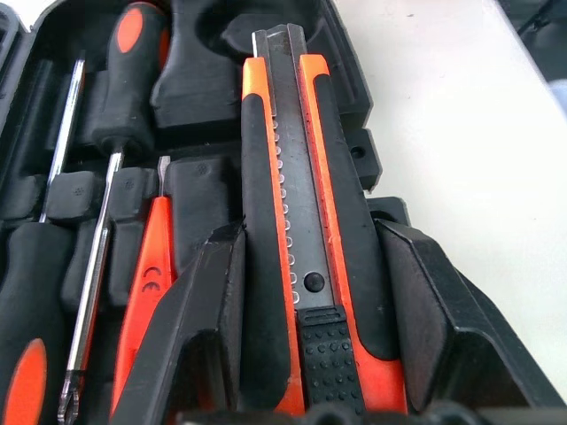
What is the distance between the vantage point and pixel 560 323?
0.362 ft

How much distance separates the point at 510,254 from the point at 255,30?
0.144m

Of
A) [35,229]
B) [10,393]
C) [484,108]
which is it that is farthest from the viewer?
[484,108]

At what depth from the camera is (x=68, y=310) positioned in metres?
0.108

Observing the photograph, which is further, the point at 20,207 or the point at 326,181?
the point at 20,207

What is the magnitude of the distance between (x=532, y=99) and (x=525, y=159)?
36 millimetres

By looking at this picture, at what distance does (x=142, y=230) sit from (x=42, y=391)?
5.2cm

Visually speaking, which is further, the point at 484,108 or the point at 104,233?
the point at 484,108

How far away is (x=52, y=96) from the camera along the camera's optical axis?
5.93 inches

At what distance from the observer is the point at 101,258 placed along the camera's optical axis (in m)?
0.112

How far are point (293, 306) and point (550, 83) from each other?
16.6 centimetres

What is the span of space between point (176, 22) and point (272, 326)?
0.150 meters

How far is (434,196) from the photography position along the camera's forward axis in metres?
0.135

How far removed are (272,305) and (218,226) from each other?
0.042m

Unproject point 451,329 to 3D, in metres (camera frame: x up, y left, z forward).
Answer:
(-0.019, -0.027, 0.056)

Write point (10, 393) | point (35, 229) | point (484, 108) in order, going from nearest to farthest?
point (10, 393)
point (35, 229)
point (484, 108)

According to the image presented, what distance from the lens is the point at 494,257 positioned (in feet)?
0.400

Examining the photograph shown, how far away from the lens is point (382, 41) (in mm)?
180

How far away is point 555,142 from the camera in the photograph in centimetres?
14.3

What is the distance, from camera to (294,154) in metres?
0.100

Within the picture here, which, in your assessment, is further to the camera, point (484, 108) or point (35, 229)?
point (484, 108)

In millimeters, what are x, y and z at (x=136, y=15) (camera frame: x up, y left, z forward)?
(95, 69, 163)

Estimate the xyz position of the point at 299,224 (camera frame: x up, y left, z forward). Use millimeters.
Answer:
(-3, -4, 91)
